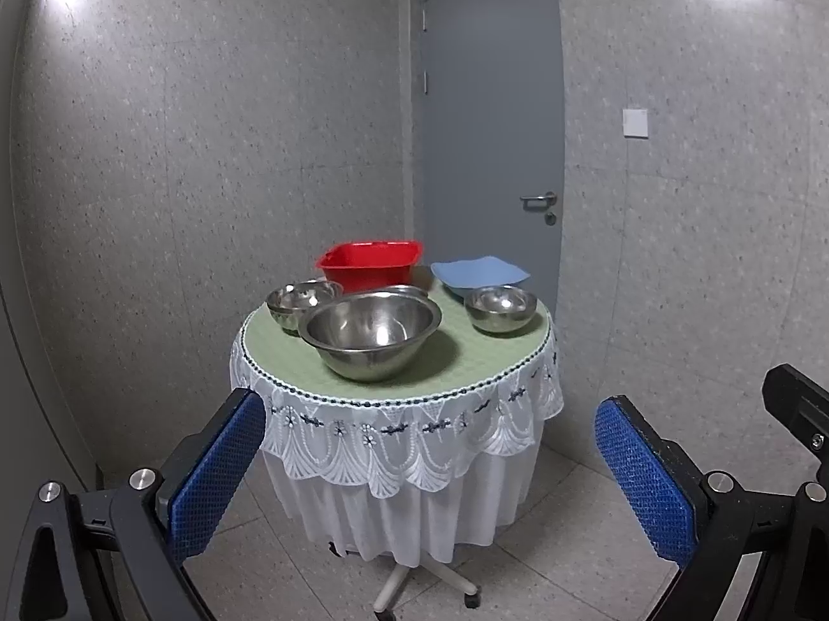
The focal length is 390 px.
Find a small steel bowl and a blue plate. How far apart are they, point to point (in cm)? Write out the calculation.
Small steel bowl: at (499, 309), depth: about 71.2 cm
Blue plate: at (464, 275), depth: about 87.1 cm
Difference across the image: about 8.1 cm
Depth difference = 87.1 - 71.2 = 15.9 cm
Distance = sqrt(difference across the image^2 + depth difference^2) = sqrt(8.1^2 + 15.9^2) = 17.8 cm
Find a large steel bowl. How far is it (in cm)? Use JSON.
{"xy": [368, 335], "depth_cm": 65.2}
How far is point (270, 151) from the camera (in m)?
1.749
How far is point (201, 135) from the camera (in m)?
1.520
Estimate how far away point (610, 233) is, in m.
1.286
